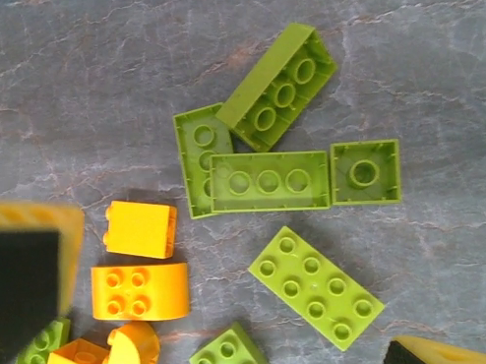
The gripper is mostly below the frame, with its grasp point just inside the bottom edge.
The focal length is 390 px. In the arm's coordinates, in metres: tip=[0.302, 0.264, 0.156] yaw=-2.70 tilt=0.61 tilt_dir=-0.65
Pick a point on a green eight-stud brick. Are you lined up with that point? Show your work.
Green eight-stud brick: at (336, 305)
Where the gripper would land if it went straight down: (263, 286)
Offset right in the image ≈ 0.039 m
Offset up in the image ≈ -0.006 m
Image right, in the arm's axes = (cos(yaw), sin(yaw)) = (cos(-2.70), sin(-2.70)) = (-0.904, -0.427)
Image up, in the arm's axes = (-sin(yaw), cos(yaw)) = (0.427, -0.904)
Move = offset right × image right + offset up × image up = 0.039 × (-0.904, -0.427) + (-0.006) × (0.427, -0.904) = (-0.038, -0.011) m
Goal = tip + move = (0.302, 0.264) + (-0.038, -0.011) = (0.264, 0.253) m
Distance to move = √((-0.038)² + (-0.011)²) = 0.040 m
Lined up (within 0.02 m)? 0.040 ≥ 0.02, so no
